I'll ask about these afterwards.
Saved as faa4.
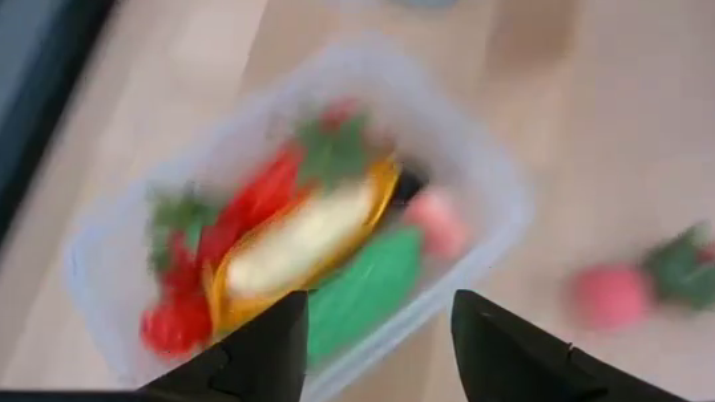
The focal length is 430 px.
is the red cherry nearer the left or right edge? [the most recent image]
Left

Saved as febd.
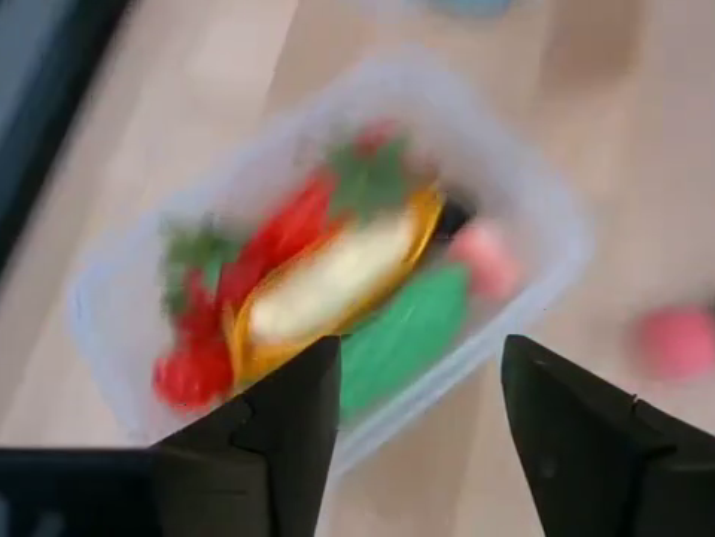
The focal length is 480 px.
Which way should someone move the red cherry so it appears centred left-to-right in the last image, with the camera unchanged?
Right

